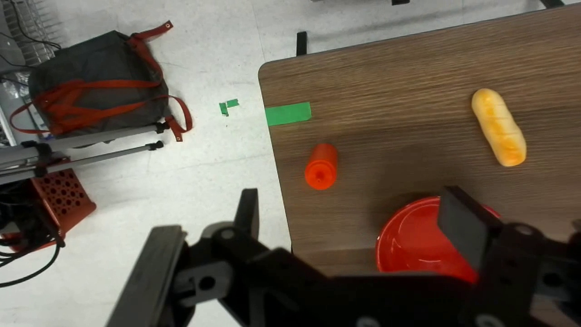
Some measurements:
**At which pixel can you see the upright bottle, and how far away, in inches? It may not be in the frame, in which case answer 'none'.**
column 322, row 166, 13.9 inches

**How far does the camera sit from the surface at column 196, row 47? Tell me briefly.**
About 44.0 inches.

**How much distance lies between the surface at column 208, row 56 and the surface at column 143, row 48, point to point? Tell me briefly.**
8.6 inches or so.

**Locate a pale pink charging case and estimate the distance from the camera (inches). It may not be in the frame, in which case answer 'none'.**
none

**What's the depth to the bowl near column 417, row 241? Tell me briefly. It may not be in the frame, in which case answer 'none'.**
Maybe 18.3 inches.

